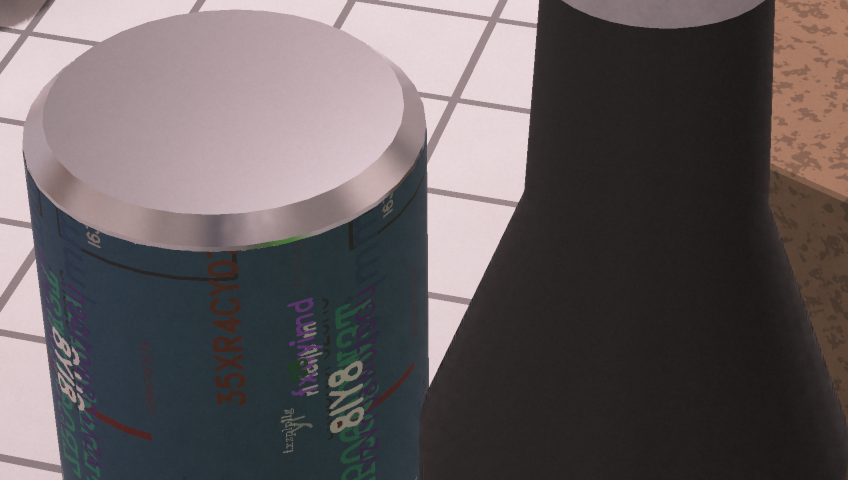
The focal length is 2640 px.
* **3D dist pixel (734, 88) to pixel (597, 328):** 4 centimetres
* **camera range gap pixel (163, 296) over pixel (597, 328):** 13 centimetres
* **pixel (564, 449) z distance from camera:** 34 centimetres
* **pixel (282, 214) depth value:** 46 centimetres
* **depth of pixel (501, 419):** 35 centimetres
